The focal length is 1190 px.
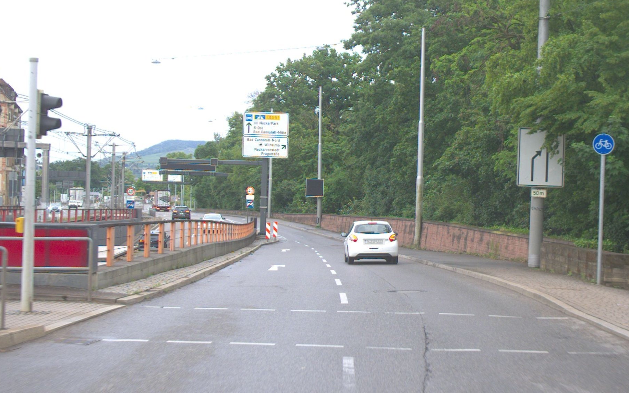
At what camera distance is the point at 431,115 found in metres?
75.1

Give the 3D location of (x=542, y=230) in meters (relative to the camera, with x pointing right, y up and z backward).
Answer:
(8.23, -1.23, -42.79)

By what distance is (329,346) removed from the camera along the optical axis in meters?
13.4

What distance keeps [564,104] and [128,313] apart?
1492 cm

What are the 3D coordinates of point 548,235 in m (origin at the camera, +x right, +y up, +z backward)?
(8.47, -1.40, -43.07)

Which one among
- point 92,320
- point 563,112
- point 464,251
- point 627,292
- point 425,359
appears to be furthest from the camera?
point 464,251

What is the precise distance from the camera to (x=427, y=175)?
2838 inches

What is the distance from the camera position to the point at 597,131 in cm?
2834

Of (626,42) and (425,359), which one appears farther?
(626,42)

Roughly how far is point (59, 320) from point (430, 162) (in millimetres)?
57958

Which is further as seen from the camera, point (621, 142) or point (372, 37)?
point (372, 37)

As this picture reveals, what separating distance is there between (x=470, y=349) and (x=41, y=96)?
20.3 ft

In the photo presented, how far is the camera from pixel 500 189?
152 ft

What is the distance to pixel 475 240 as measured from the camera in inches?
2152

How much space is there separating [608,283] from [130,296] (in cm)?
1004

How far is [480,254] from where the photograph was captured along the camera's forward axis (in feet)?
160

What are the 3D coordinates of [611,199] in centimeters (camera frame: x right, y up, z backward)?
(750, -8, -3003)

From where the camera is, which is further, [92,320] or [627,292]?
[627,292]

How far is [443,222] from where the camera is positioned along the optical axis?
64.7m

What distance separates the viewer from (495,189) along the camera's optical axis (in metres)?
46.5

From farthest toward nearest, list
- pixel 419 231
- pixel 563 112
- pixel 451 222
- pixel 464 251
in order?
pixel 419 231 > pixel 451 222 > pixel 464 251 > pixel 563 112

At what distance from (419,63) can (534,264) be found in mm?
40607

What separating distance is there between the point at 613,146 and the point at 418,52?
51.9 meters
